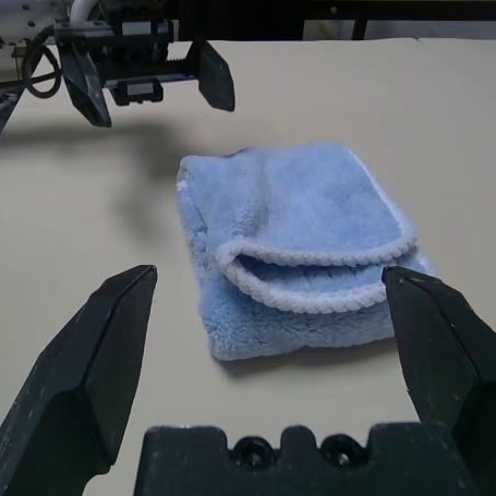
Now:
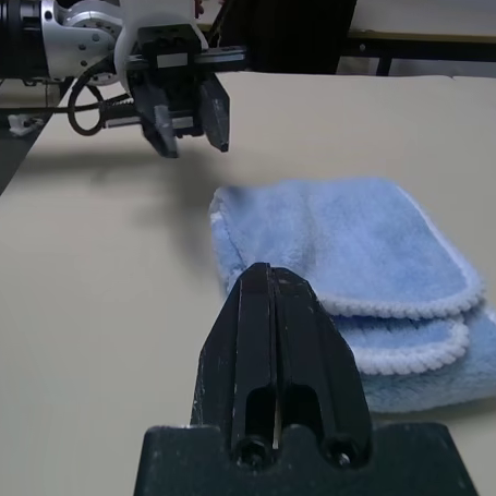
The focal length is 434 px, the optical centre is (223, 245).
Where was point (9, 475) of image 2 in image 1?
[12, 311]
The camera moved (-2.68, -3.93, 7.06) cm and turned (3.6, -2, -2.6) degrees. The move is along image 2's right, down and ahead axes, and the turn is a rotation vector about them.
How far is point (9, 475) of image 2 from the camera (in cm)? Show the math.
Match in image 1: (12, 311)
Lens distortion: small
Corrected for the turn = (12, 311) rotated by (-3.6, 2, 2.6) degrees = (25, 329)
Parallax in y = 329 - 475 = -146 px
Pixels from centre = 329 - 245 = 84 px
Depth = (focal length · move down - pixels from centre · move ahead) / parallax = (434 · (-3.93) - 84 · 7.06) / (-146) = (-1705.62 - 593.04) / (-146) = -2298.66 / (-146) = 15.7 cm
